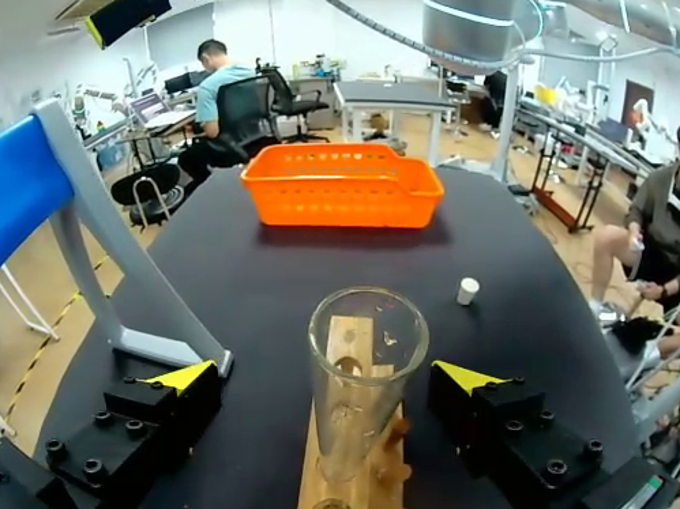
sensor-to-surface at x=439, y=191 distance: 40.1 centimetres
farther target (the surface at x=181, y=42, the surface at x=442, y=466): the surface at x=181, y=42
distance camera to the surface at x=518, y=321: 29.2 centimetres
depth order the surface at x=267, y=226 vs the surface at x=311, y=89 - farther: the surface at x=311, y=89
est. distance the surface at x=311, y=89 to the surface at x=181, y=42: 327.9 centimetres
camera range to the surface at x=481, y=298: 32.4 centimetres
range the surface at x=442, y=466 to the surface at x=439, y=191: 35.0 centimetres
